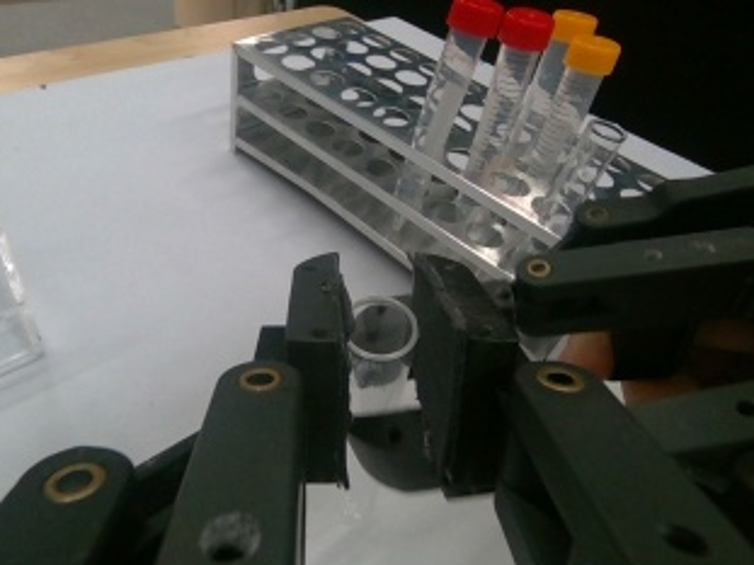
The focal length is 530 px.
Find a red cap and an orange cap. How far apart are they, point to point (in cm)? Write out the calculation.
Red cap: pixel (527, 27), depth ≈ 21.3 cm
Orange cap: pixel (592, 56), depth ≈ 22.4 cm
Difference in the image plane ≈ 3.3 cm
Depth difference = 22.4 - 21.3 = 1.1 cm
Distance = sqrt(difference in the image plane^2 + depth difference^2) = sqrt(3.3^2 + 1.1^2) = 3.5 cm
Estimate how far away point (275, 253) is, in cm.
29.3
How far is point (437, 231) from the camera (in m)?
0.262
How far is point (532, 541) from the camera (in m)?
0.069
